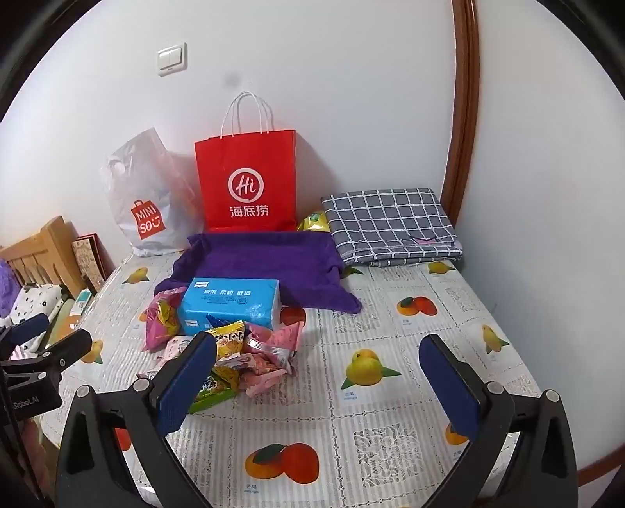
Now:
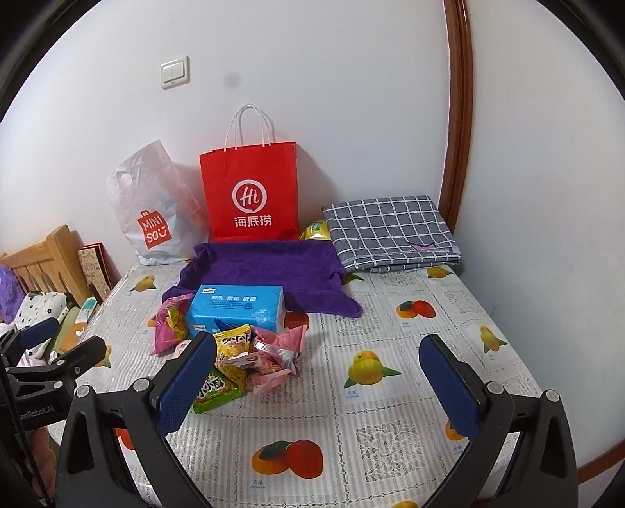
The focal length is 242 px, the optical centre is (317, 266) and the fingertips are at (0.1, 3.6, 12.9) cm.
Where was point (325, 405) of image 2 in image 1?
[322, 407]
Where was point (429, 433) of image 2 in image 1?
[428, 437]
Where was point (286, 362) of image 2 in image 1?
[281, 361]
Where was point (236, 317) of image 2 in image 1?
[229, 313]
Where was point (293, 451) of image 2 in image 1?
[288, 455]
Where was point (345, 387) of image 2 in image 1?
[343, 388]
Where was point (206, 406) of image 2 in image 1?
[197, 406]
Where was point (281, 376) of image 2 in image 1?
[276, 377]
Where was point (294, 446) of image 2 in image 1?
[289, 450]
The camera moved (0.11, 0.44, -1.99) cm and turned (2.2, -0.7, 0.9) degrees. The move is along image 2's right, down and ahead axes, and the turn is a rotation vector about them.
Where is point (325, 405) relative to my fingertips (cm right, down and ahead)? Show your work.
Same point in image 1: (322, 407)
Lens distortion: noticeable, but triangulation still works here
With the camera's turn undone = (322, 407) rotated by (-2.2, 0.7, -0.9) degrees = (327, 420)
Disparity in y = 420 - 405 = 15 px
Pixels from centre = 420 - 266 = 154 px
Depth = (focal length · move down - pixels from centre · move ahead) / disparity = (242 · 0.44 - 154 · (-1.99)) / 15 = (106.48 - (-306.46)) / 15 = 412.94 / 15 = 27.5 cm
Right of the camera ≈ 1.0 cm
Down from the camera ≈ 18.0 cm
From the fingertips = (right, down, depth) - fingertips = (1.0, 18.0, 27.5) - (0.1, 3.6, 12.9) = (0.9, 14.4, 14.6) cm
Between the fingers? no
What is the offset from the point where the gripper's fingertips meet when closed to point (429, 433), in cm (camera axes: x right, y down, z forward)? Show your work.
Same point in image 1: (428, 437)
Lens distortion: too large to triangulate
Depth ≈ 23.0 cm
Right of the camera ≈ 14.3 cm
Down from the camera ≈ 21.5 cm
From the fingertips = (right, down, depth) - fingertips = (14.3, 21.5, 23.0) - (0.1, 3.6, 12.9) = (14.2, 17.9, 10.1) cm
Between the fingers? no
